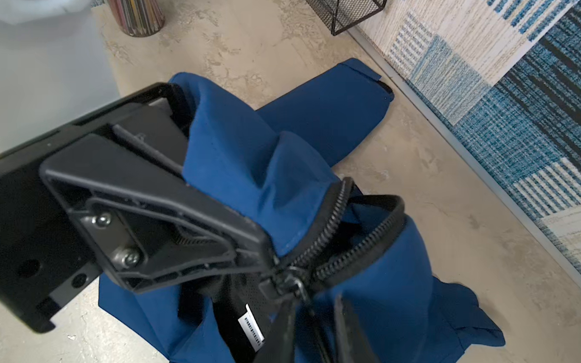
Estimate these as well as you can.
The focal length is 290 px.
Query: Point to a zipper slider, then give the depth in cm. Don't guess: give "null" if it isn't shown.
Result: (294,286), 9.2 centimetres
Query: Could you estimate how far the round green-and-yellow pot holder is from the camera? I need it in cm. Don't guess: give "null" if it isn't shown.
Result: null
